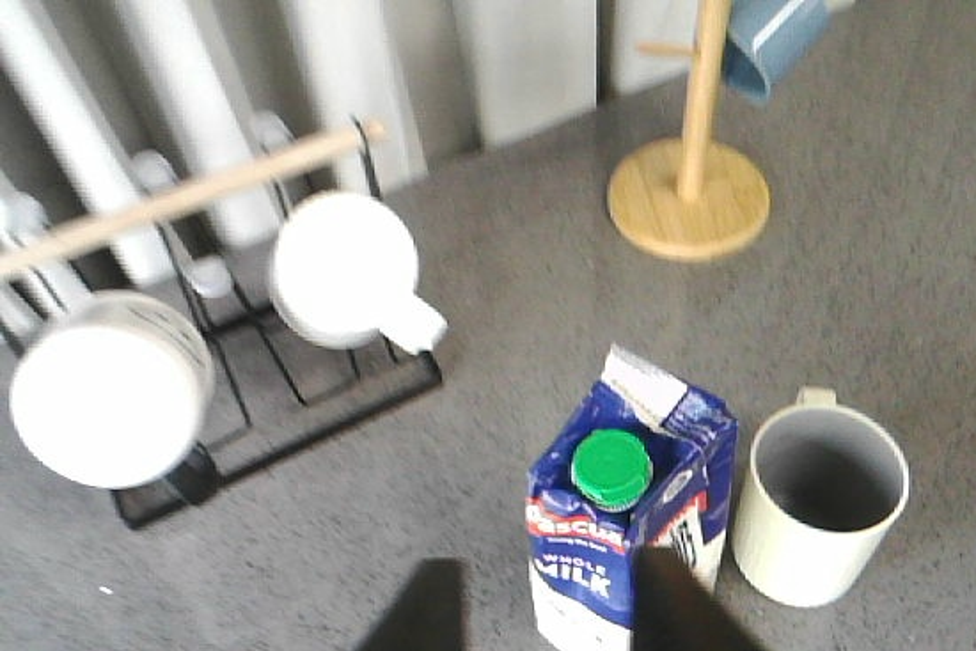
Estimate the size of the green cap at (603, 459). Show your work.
Actual size: about 3.3 cm
Edge pixels: (583, 439), (640, 496)
Size in pixels = sqrt((640 - 583)^2 + (496 - 439)^2) = 81 px
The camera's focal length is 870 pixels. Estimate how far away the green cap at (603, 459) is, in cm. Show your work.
Depth = focal length * actual size / size in pixels = 870 * 3.3 / 81 = 35.4 cm
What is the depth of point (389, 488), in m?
0.580
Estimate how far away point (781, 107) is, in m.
0.785
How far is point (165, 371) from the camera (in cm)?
45.7
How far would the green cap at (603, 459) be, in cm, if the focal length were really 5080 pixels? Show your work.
Depth = focal length * actual size / size in pixels = 5080 * 3.3 / 81 = 207.0 cm
